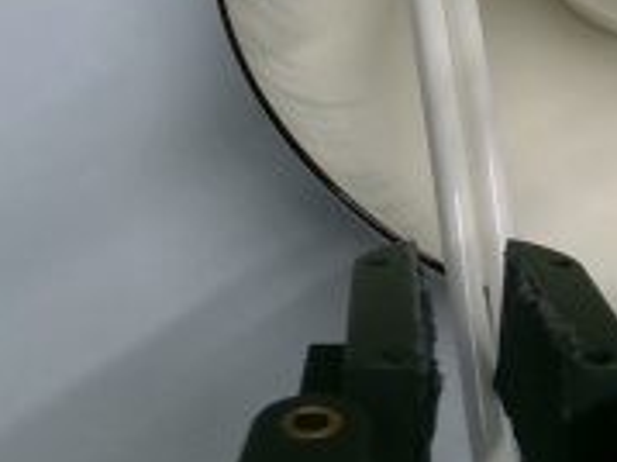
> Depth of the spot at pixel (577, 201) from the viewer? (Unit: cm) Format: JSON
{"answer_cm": 16.1}
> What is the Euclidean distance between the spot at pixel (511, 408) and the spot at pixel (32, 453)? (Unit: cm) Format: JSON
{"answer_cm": 9.5}
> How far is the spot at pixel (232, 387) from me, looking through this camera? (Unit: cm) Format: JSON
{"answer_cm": 14.9}
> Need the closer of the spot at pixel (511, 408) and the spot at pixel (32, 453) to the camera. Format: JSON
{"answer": "spot at pixel (511, 408)"}
